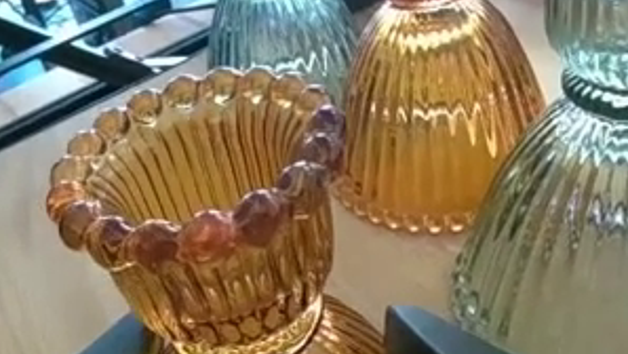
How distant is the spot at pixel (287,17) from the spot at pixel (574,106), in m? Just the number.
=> 0.123
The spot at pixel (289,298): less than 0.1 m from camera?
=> yes
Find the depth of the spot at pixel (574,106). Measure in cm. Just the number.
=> 14.0
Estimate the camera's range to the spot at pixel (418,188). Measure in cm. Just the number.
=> 19.7
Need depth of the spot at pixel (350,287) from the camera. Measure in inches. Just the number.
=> 7.3
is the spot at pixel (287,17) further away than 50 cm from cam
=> no
